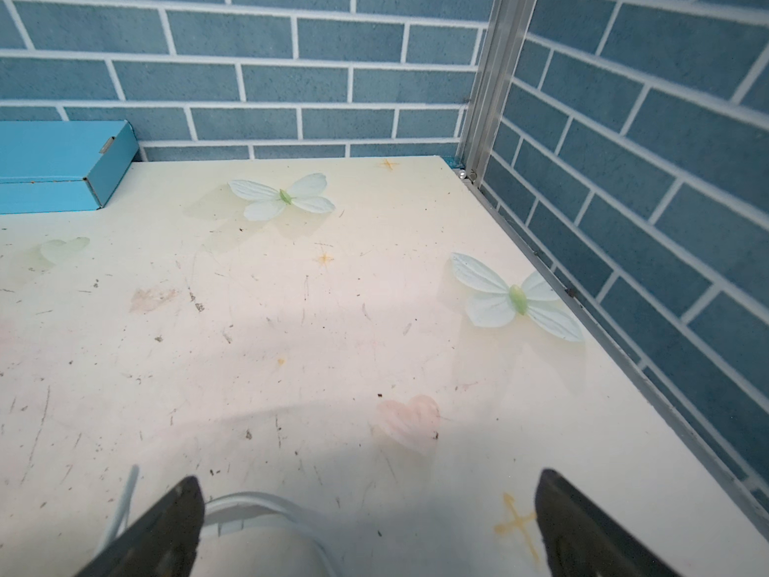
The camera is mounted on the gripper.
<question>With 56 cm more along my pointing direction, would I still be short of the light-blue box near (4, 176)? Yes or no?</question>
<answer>No</answer>
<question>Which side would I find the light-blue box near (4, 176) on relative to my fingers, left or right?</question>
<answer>Left</answer>
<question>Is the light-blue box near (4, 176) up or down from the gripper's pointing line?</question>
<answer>Up</answer>
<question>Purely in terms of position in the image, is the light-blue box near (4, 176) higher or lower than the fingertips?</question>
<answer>Higher</answer>
